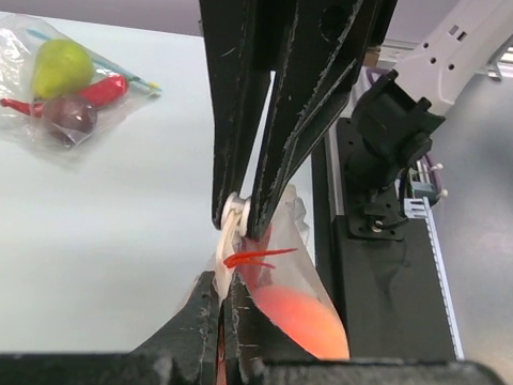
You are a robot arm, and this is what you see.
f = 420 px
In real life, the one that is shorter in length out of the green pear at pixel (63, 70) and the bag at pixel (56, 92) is the green pear.
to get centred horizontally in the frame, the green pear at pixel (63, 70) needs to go right.
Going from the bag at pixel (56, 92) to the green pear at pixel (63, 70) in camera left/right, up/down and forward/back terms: 1 cm right, 3 cm up and 0 cm forward.
